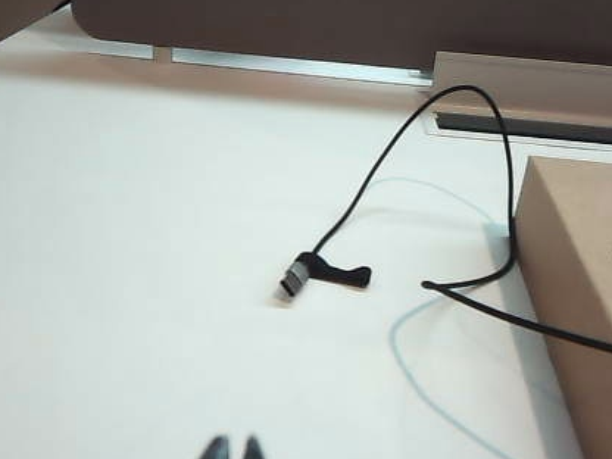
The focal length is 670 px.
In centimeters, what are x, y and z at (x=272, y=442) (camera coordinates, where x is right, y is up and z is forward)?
(-1.5, -9.7, 31.0)

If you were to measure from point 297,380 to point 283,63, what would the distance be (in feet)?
1.779

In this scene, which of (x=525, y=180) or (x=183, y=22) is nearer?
(x=525, y=180)

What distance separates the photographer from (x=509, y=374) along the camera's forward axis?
362 mm

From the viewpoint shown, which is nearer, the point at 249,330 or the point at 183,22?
the point at 249,330

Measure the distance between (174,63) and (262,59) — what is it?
0.108 m

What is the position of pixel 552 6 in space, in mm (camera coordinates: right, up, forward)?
(270, 244, 725)

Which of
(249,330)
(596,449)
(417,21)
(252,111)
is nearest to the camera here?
(596,449)

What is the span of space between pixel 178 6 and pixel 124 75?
10.4 centimetres

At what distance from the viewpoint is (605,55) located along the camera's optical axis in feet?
2.466

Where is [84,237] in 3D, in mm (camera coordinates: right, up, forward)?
(-148, -5, 446)

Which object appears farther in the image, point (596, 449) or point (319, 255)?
point (319, 255)

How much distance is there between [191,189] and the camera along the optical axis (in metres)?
0.521

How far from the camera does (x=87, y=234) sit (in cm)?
45.0

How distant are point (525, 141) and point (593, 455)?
1.384ft

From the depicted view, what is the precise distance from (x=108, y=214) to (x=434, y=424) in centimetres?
27.3

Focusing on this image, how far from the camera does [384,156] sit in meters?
0.578

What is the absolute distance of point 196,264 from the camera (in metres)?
0.430

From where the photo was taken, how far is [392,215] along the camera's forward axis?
0.506 metres

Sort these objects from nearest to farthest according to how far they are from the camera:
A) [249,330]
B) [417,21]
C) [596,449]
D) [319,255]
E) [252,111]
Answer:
[596,449]
[249,330]
[319,255]
[252,111]
[417,21]

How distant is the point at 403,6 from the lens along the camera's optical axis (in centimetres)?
73.8

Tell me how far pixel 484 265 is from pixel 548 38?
0.406 m

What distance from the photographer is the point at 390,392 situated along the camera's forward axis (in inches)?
13.53
